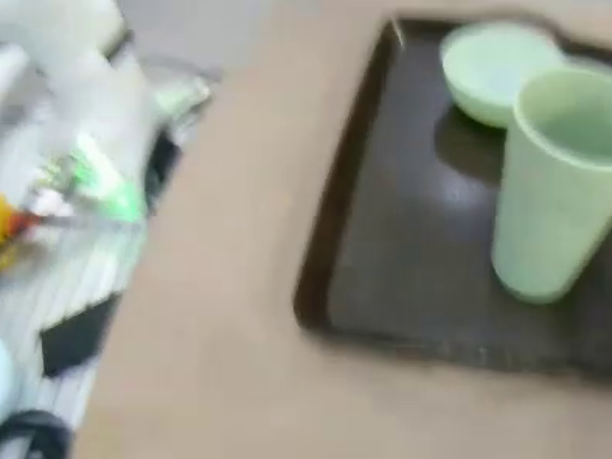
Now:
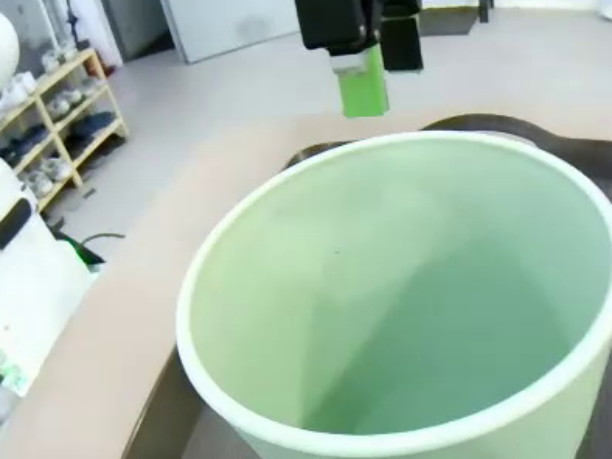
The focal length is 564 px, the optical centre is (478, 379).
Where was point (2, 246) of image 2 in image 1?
[111, 64]
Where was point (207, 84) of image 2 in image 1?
out of view
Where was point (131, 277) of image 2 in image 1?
[257, 97]
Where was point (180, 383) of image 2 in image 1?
[345, 167]
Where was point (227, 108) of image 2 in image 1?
out of view
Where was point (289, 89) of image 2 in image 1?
out of view
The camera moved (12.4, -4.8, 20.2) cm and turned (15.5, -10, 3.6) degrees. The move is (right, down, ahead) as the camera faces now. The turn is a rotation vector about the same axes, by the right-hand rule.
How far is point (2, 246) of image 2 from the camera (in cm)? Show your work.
Match in image 1: (111, 64)
Lens distortion: too large to triangulate
Depth ≈ 38.1 cm
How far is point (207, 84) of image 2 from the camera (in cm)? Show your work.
Match in image 1: out of view, so can't triangulate
Depth ≈ 283.6 cm
